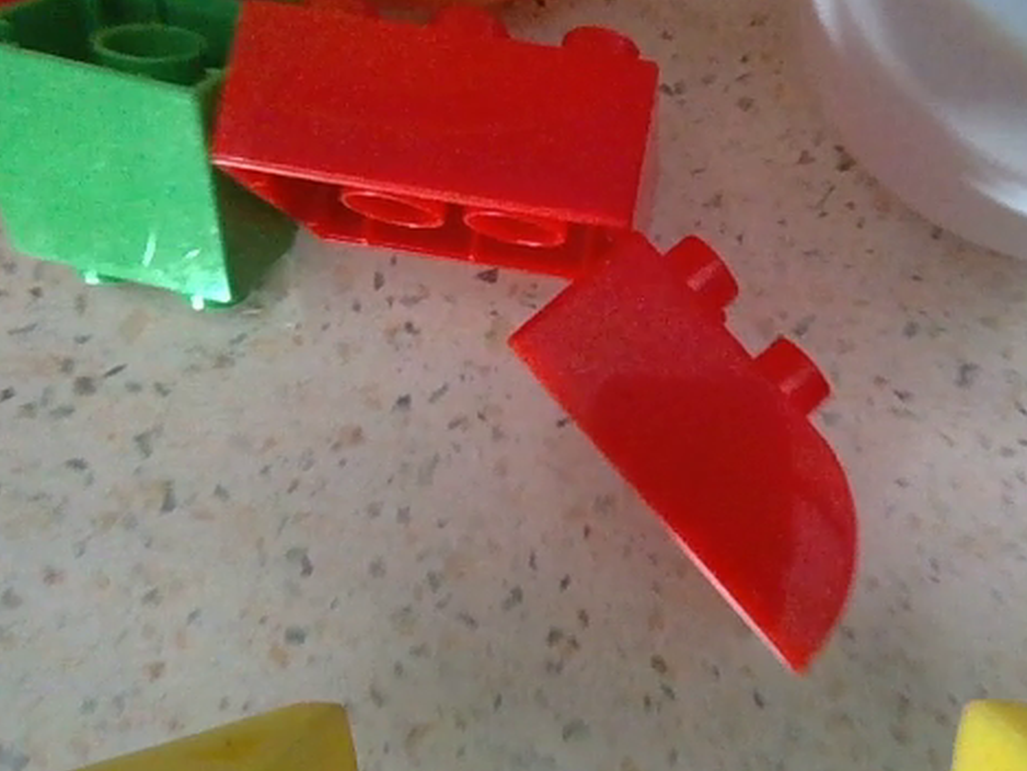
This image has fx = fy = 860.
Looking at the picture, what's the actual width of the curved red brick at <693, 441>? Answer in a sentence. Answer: The true width of the curved red brick at <693, 441> is 2.4 cm.
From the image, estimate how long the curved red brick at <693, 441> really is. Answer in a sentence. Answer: Lengthwise, the curved red brick at <693, 441> comes in at around 4.3 cm.
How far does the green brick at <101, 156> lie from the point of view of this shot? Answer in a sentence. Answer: The picture puts the green brick at <101, 156> at a depth of 10.2 cm.
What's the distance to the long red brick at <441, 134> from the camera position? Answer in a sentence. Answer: The camera is separated from the long red brick at <441, 134> by 9.4 cm.
